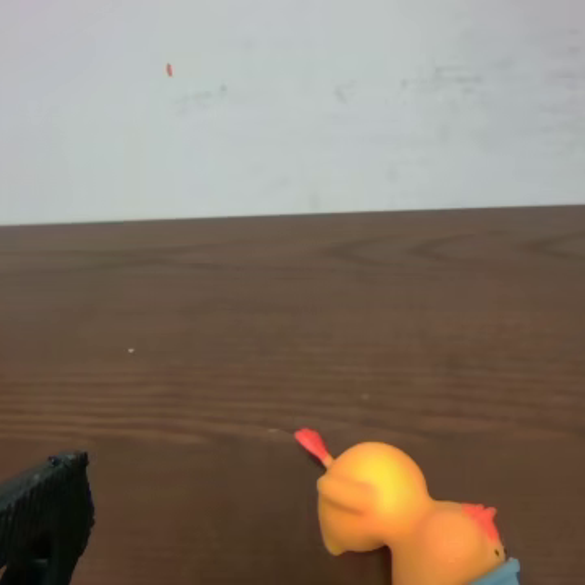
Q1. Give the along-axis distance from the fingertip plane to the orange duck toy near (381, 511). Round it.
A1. Looks like 9 cm.

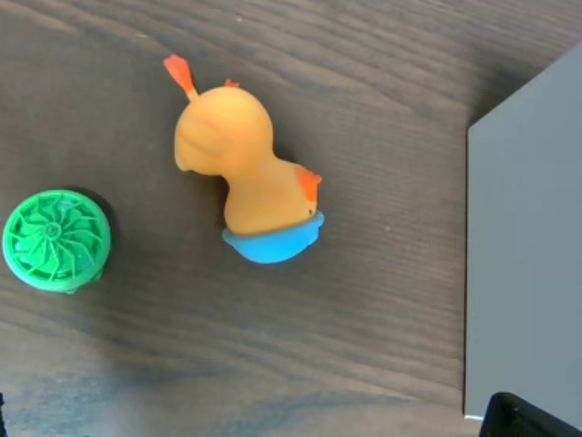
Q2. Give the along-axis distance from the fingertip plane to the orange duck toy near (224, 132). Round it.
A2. Looks like 18 cm.

